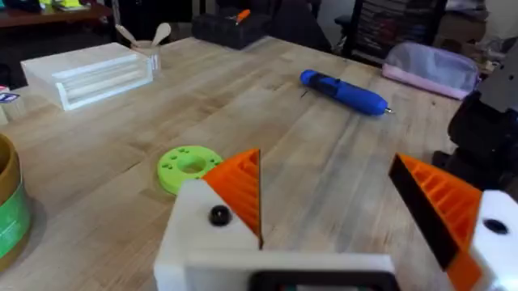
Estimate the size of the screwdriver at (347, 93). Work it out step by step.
Actual size ≈ 22.7 cm
Edge pixels: (300, 75), (393, 112)
Size in pixels = sqrt((393 - 300)^2 + (112 - 75)^2) = 100 px
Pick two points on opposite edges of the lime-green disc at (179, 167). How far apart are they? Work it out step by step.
Actual size ≈ 8.3 cm
Edge pixels: (159, 181), (208, 149)
Size in pixels = sqrt((208 - 159)^2 + (181 - 149)^2) = 59 px
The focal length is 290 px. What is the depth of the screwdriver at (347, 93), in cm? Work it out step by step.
Distance from the camera = focal length * actual size / size in pixels = 290 * 22.7 / 100 = 65.8 cm
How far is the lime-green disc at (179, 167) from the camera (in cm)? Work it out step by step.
Distance from the camera = focal length * actual size / size in pixels = 290 * 8.3 / 59 = 40.8 cm
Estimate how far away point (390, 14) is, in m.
2.28
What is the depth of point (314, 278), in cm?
8.2
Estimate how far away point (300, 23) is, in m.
1.58
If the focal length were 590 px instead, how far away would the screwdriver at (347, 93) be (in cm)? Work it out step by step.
Distance from the camera = focal length * actual size / size in pixels = 590 * 22.7 / 100 = 133.9 cm
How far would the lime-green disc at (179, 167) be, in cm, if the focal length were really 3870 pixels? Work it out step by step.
Distance from the camera = focal length * actual size / size in pixels = 3870 * 8.3 / 59 = 544.4 cm
